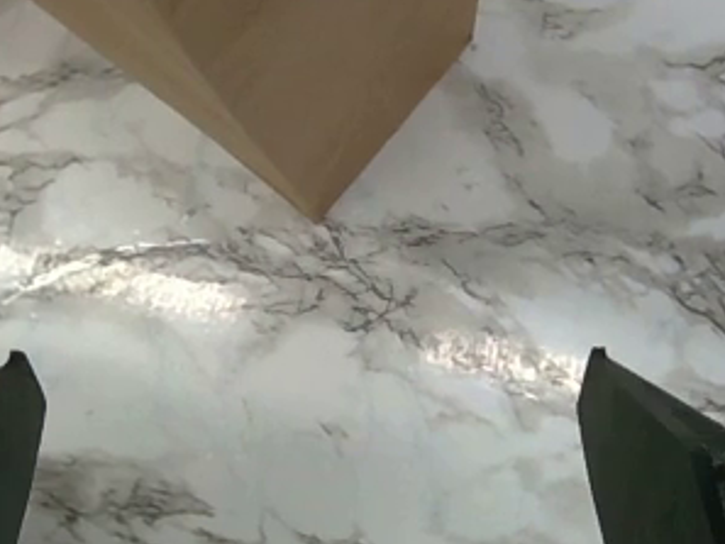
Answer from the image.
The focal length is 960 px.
Q: delta depth the spot at pixel (384, 350) vs the spot at pixel (670, 469)? Round it.
A: roughly 34 cm
Q: Give the depth of the spot at pixel (645, 147) relative to the camera. Round it.
A: roughly 46 cm
Q: I need the actual distance from the spot at pixel (489, 496) to the spot at pixel (501, 359), not the on-screen one. Round it.
A: roughly 6 cm
Q: what's the real distance the spot at pixel (384, 350) to the spot at pixel (93, 537)
Round it.
A: roughly 16 cm
Q: how far between the spot at pixel (645, 147) and the spot at pixel (626, 345)
Round it.
A: roughly 9 cm
Q: what is distance of the spot at pixel (489, 496) to the camera
Round it.
A: roughly 44 cm
Q: In this picture, how far from the camera is the spot at pixel (626, 345)? Round it.
A: roughly 44 cm
Q: Estimate the distance from the camera to the spot at pixel (501, 359). Round it.
A: roughly 45 cm
